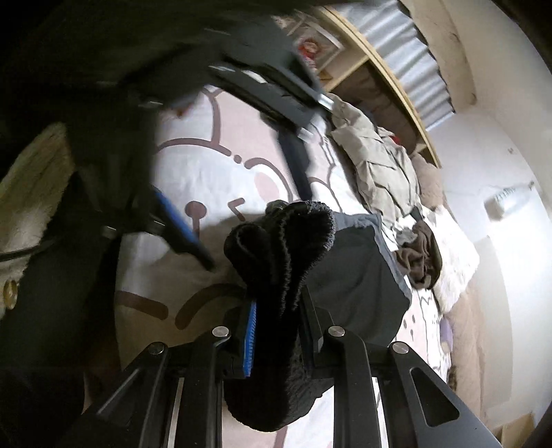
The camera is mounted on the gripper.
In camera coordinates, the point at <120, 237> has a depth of 131 mm.
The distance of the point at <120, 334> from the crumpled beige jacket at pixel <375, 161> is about 591 mm.
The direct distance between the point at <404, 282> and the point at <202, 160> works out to 467 mm.
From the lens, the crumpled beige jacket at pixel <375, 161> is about 491 mm away.
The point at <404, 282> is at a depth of 420 mm.
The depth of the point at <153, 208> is 90 mm.
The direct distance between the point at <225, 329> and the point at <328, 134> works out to 592 mm.
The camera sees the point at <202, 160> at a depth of 206 mm.
